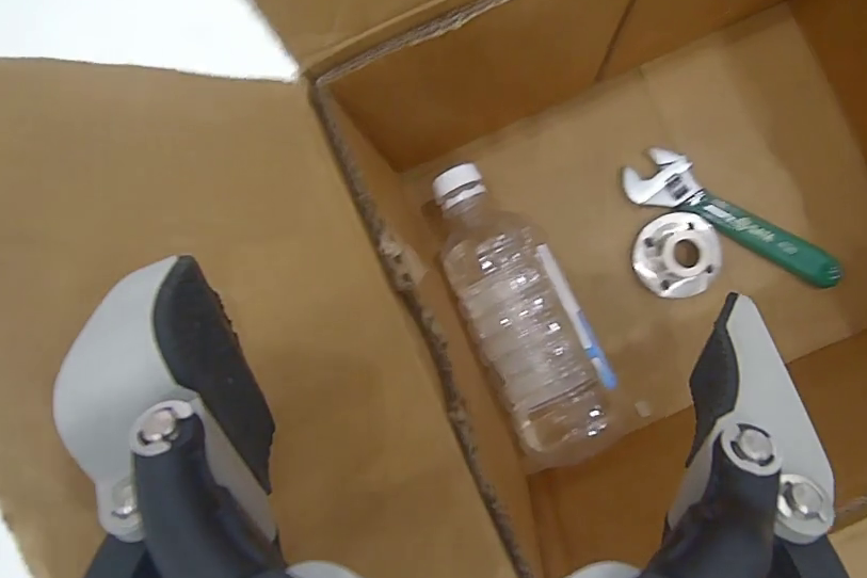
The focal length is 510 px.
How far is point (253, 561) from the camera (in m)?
0.067
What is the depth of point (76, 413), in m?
0.081
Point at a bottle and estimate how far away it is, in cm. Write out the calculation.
Location: (545, 362)
Edges: (458, 166), (586, 456)
Apparent span = √((586 − 458)² + (456 − 166)²) = 317 px
True span ≈ 18.1 cm
Depth = focal length × true span / apparent span = 510 × 18.1 / 317 = 29.1 cm
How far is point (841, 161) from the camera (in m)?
0.336
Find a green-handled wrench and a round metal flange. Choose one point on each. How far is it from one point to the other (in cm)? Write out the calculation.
Green-handled wrench: at (673, 186), depth ≈ 33.6 cm
Round metal flange: at (678, 256), depth ≈ 33.8 cm
Difference across the image ≈ 4.7 cm
Depth difference = 33.8 − 33.6 = 0.2 cm
Straight-line distance = √(difference across the image² + depth difference²) = √(4.7² + 0.2²) = 4.7 cm
